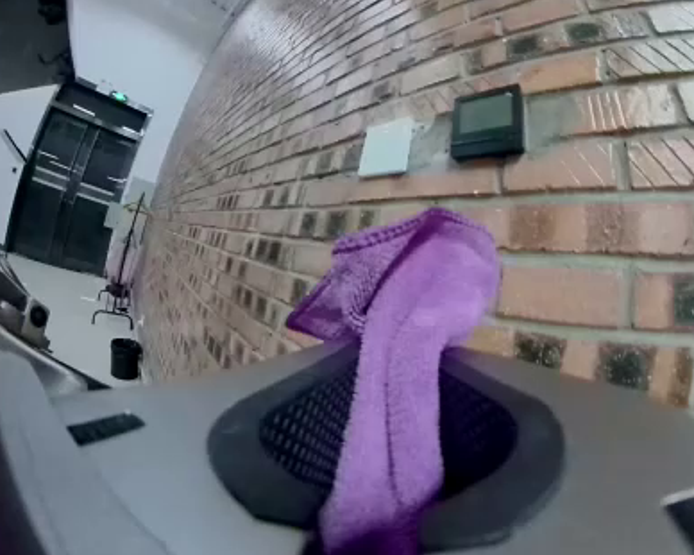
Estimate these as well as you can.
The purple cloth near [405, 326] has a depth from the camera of 3.7 inches.
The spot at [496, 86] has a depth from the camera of 9.6 inches.
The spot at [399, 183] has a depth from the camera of 13.7 inches.
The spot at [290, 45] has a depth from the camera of 30.4 inches.
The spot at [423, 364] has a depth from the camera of 3.6 inches.
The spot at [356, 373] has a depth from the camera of 3.9 inches.
